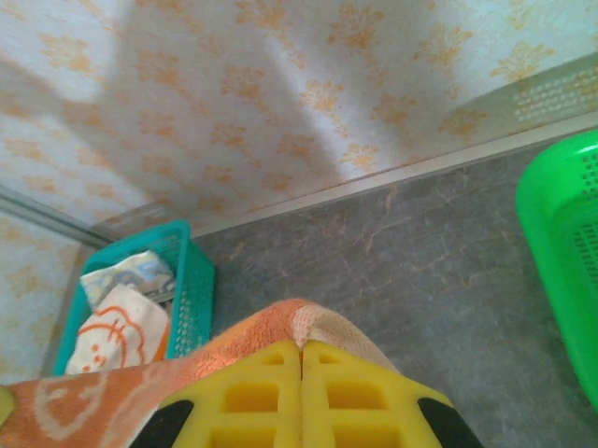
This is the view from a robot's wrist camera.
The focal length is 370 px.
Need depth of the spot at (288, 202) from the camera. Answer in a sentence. The camera is separated from the spot at (288, 202) by 61.0 cm.
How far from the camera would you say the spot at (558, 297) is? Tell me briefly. The spot at (558, 297) is at a depth of 28.8 cm.
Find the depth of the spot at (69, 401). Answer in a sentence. Looking through the camera, the spot at (69, 401) is about 19.2 cm away.
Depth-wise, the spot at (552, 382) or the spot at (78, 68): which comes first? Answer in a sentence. In the comparison between the spot at (552, 382) and the spot at (78, 68), the closer to the camera is the spot at (552, 382).
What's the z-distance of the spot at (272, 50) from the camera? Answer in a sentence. The range from the camera to the spot at (272, 50) is 38.7 cm.
